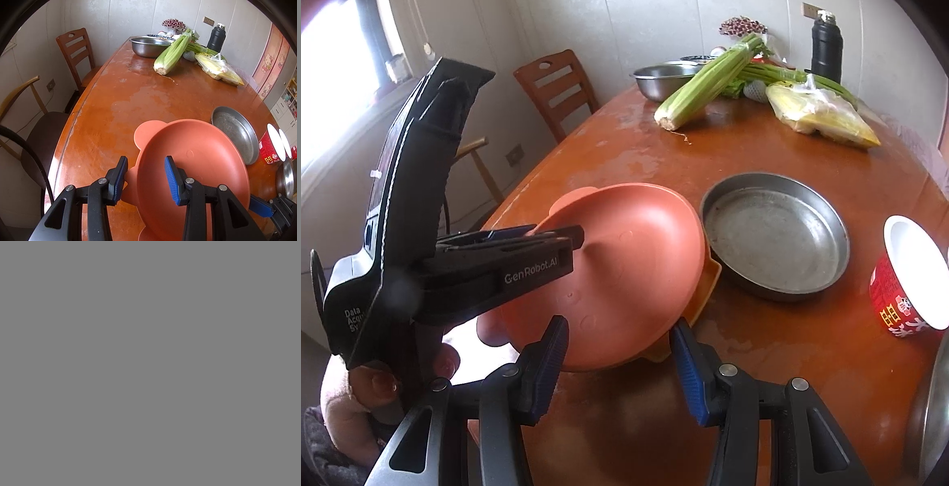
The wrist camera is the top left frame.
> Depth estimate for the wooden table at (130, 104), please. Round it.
Seen from the camera, the wooden table at (130, 104) lies at a depth of 20cm.
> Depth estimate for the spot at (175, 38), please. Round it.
Seen from the camera, the spot at (175, 38) lies at a depth of 57cm.
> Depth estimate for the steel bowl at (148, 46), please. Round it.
Seen from the camera, the steel bowl at (148, 46) lies at a depth of 31cm.
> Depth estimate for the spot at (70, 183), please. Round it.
Seen from the camera, the spot at (70, 183) lies at a depth of 11cm.
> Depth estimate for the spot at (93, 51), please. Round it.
Seen from the camera, the spot at (93, 51) lies at a depth of 84cm.
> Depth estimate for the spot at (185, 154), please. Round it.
Seen from the camera, the spot at (185, 154) lies at a depth of 14cm.
